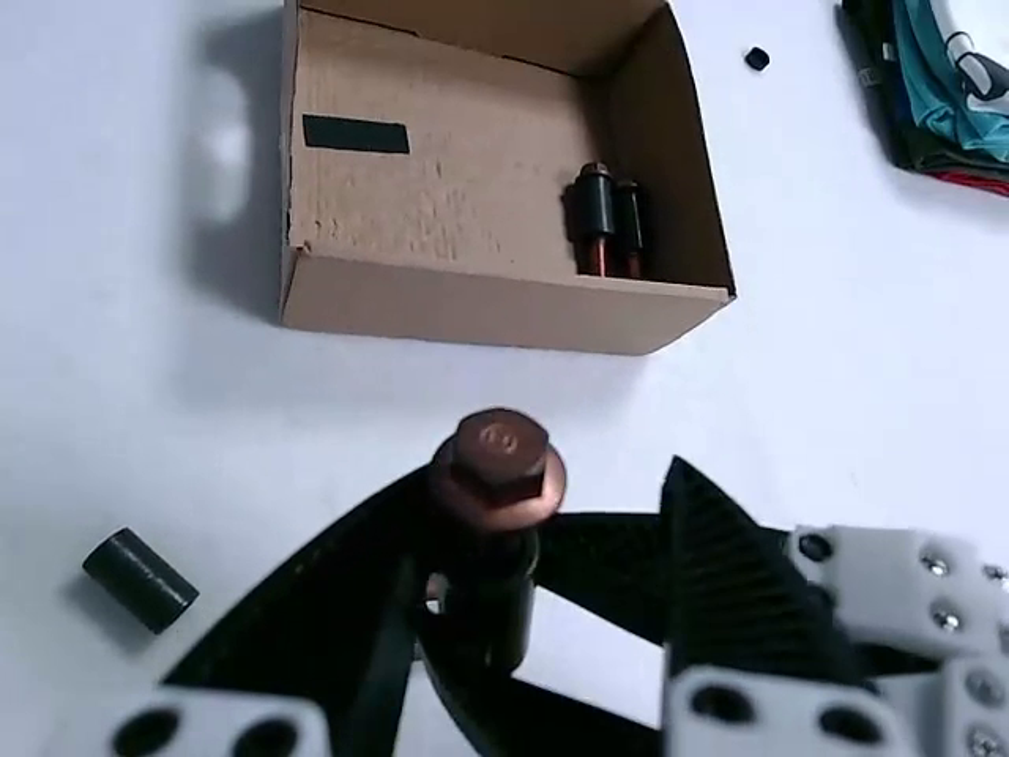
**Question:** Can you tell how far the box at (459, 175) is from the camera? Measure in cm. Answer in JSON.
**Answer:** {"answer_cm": 36.6}

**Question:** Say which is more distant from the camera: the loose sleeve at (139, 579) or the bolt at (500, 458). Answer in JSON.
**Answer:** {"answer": "loose sleeve"}

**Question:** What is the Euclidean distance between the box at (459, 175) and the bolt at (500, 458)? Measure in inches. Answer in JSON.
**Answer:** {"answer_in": 11.1}

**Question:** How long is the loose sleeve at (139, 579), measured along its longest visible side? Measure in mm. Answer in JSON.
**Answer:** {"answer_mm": 35}

